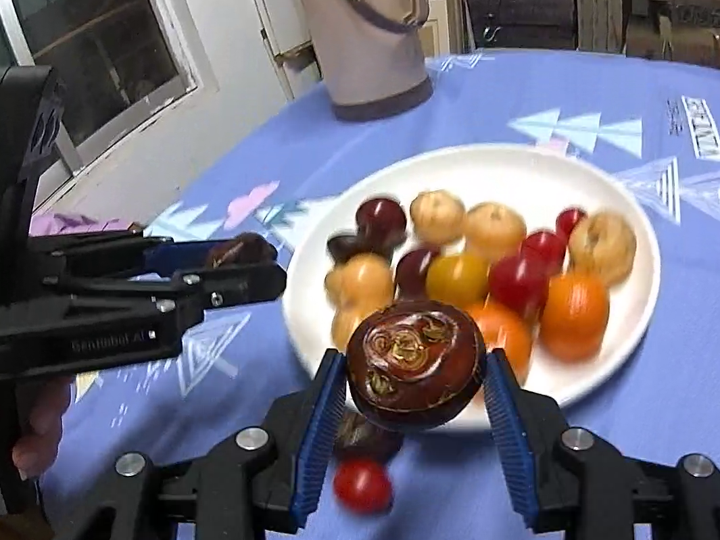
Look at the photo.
**Question:** Please work out how wide the dark fruit seen at 417,357 is. Report lengths in cm.
**Answer:** 4.0 cm

**Question:** The dark fruit seen at 417,357 is how far from the white plate seen at 529,180, in cm?
**Answer:** 26.7 cm

**Question:** Identify whichever of the red cherry tomato seen at 360,482 and the white plate lies farther from the camera.
**Answer:** The white plate

